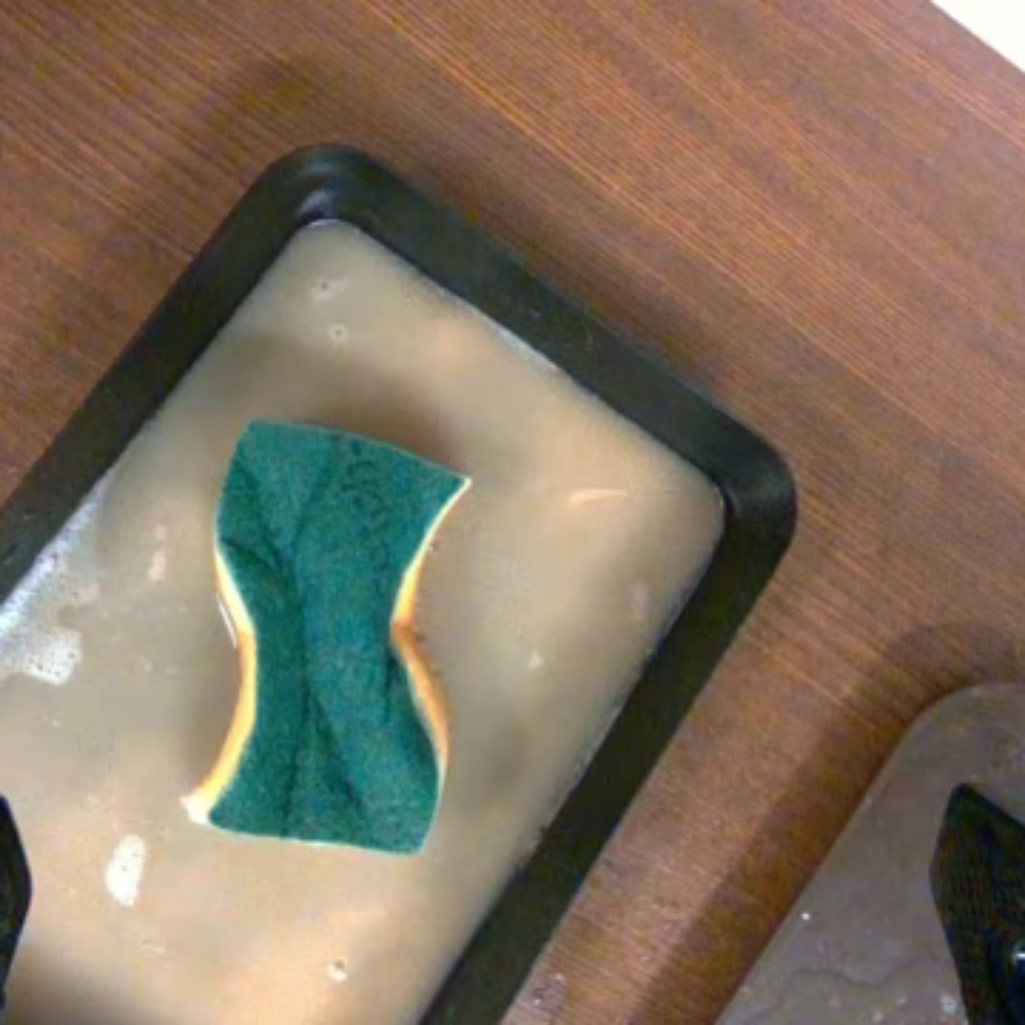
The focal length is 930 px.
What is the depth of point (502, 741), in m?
0.29
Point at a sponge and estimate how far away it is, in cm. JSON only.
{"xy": [334, 502], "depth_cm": 26.1}
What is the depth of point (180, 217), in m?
0.30
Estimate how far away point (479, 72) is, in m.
0.32
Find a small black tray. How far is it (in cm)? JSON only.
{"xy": [323, 183], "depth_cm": 28.1}
